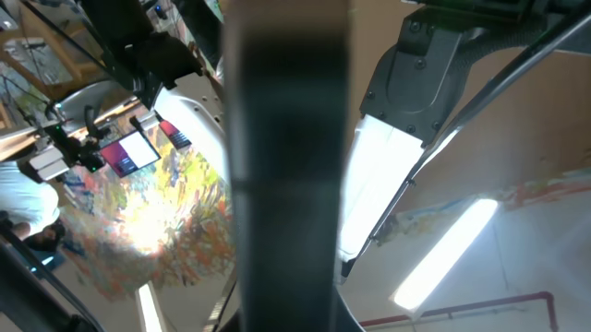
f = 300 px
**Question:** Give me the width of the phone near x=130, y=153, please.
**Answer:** 0.26 meters

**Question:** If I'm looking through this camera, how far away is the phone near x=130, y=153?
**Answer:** 2.26 meters

